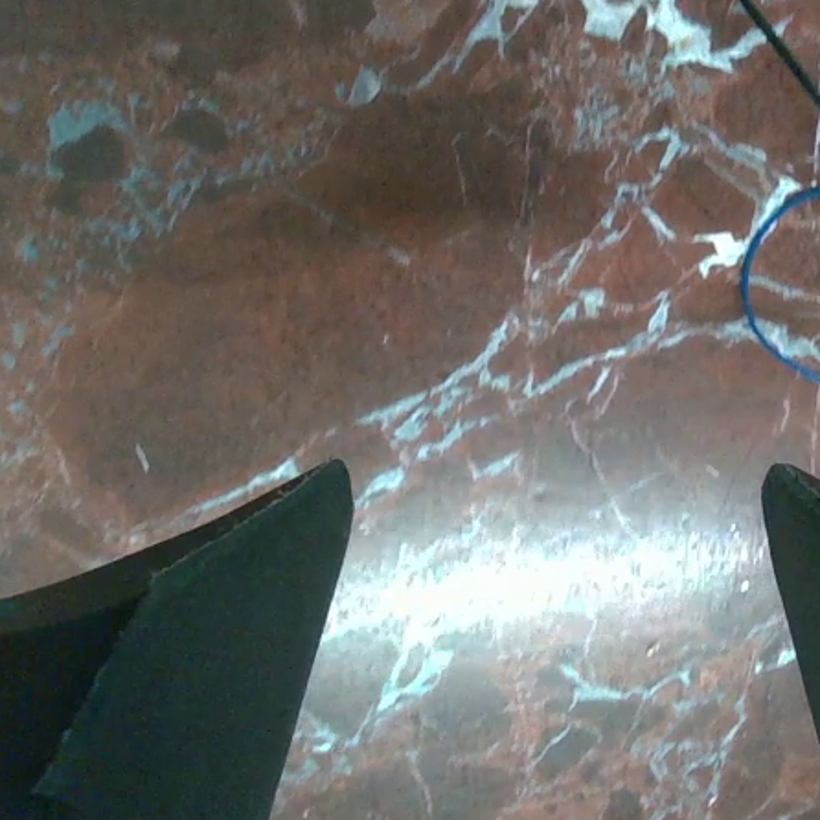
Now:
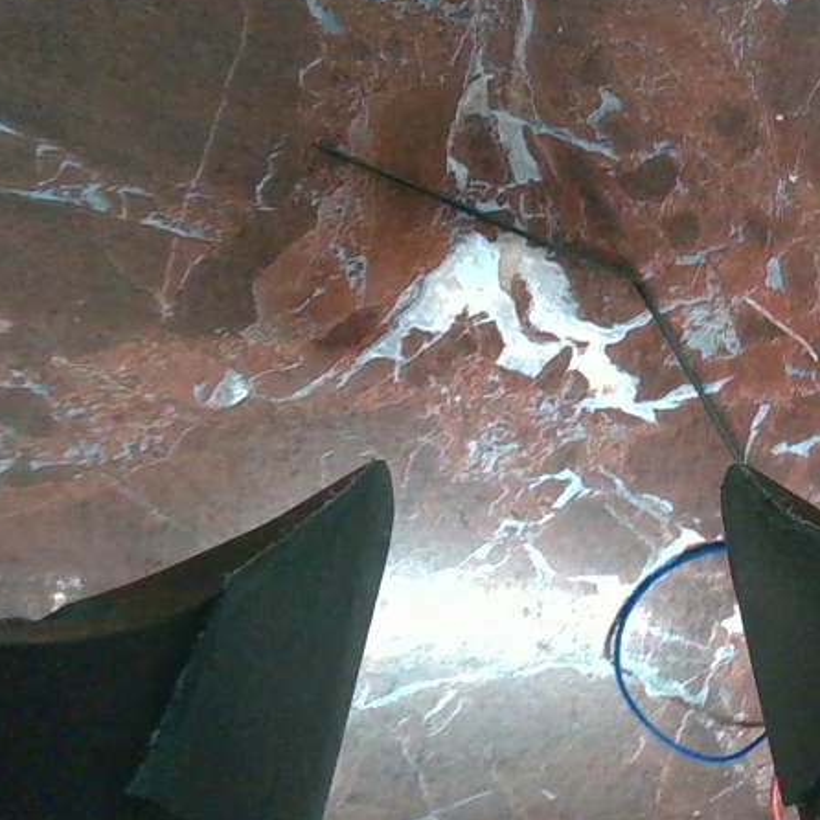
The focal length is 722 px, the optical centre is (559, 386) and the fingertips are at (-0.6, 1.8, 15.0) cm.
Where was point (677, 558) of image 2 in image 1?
[780, 208]
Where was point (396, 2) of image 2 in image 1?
out of view
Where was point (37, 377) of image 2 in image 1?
[208, 95]
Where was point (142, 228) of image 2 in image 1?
out of view
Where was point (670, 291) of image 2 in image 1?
out of view
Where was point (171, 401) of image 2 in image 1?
[319, 104]
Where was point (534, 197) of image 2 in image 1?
out of view
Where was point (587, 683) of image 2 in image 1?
[725, 348]
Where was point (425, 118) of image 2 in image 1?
out of view
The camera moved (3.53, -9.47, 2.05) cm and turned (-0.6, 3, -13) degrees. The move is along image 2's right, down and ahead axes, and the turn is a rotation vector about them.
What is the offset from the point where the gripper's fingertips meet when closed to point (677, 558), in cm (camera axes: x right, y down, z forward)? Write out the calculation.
Match in image 1: (780, 208)
Lens distortion: small
Corrected for the turn = (780, 208) rotated by (0.6, -3, 13) degrees = (775, 252)
Disparity in y = 252 - 558 = -306 px
Pixels from centre = 252 - 386 = -134 px
Depth = (focal length × move down - pixels from centre × move ahead) / disparity = (722 × (-9.47) - (-134) × 2.05) / (-306) = (-6837.34 - (-274.7)) / (-306) = -6562.64 / (-306) = 21.4 cm
Right of the camera = (x - centre x) × depth / focal length = (677 - 559) × 21.4 / 722 = 3.5 cm
Down from the camera = (y - centre y) × depth / focal length = (558 - 386) × 21.4 / 722 = 5.1 cm
From the fingertips = (right, down, depth) - fingertips = (3.5, 5.1, 21.4) - (-0.6, 1.8, 15.0) = (4.1, 3.3, 6.4) cm
Would the fingertips close on that exact spot? no
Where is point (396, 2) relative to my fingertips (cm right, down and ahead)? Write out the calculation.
Match in image 1: out of view, so can't triangulate
Depth ≈ 15.4 cm
Right of the camera = (x - centre x) × depth / focal length = (396 - 559) × 15.4 / 722 = -3.5 cm
Down from the camera = (y - centre y) × depth / focal length = (2 - 386) × 15.4 / 722 = -8.2 cm
From the fingertips = (right, down, depth) - fingertips = (-3.5, -8.2, 15.4) - (-0.6, 1.8, 15.0) = (-2.9, -10.0, 0.4) cm
Would the fingertips close on that exact spot? no
